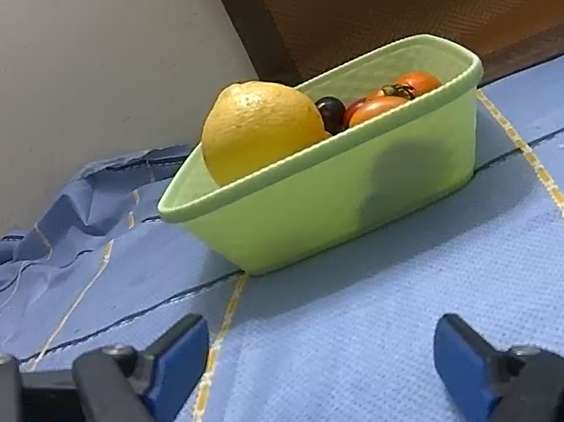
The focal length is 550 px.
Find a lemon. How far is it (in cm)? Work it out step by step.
Position in the image: (257, 122)
Edge pixels: (200, 147), (308, 98)
Size in the image = √((308 - 200)² + (147 - 98)²) = 119 px
Real size ≈ 6.3 cm
Distance from the camera = focal length · real size / size in the image = 550 · 6.3 / 119 = 29.1 cm
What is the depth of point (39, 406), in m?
0.084
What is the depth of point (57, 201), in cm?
54.4
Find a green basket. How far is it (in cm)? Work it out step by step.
Position in the image: (406, 158)
Edge pixels: (184, 225), (475, 93)
Size in the image = √((475 - 184)² + (225 - 93)²) = 320 px
Real size ≈ 14.7 cm
Distance from the camera = focal length · real size / size in the image = 550 · 14.7 / 320 = 25.3 cm
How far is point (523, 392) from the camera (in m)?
0.079
